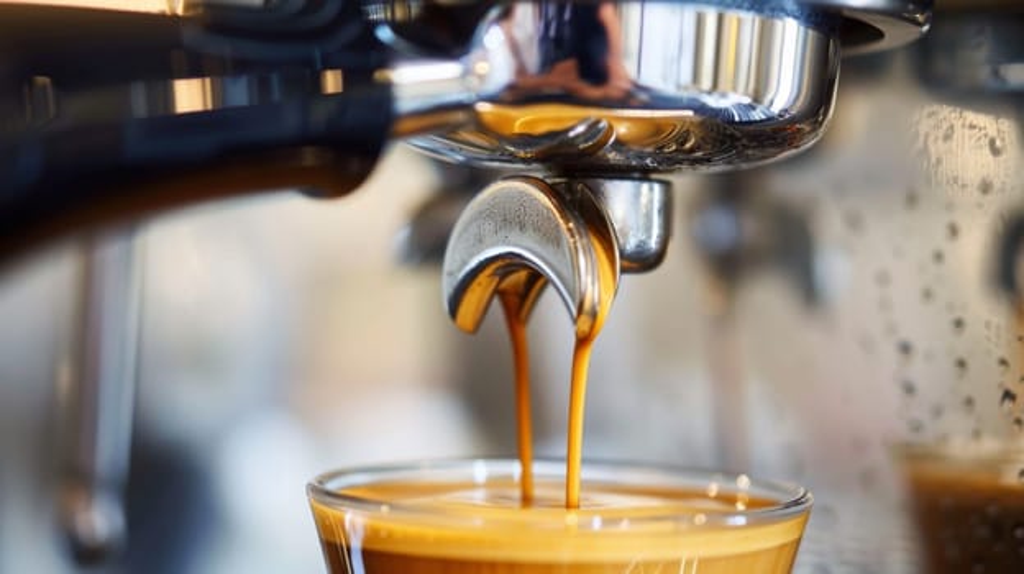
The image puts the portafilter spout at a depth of 0.26 m.
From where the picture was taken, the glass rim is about 0.32 m away.
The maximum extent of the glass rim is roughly 0.07 m.
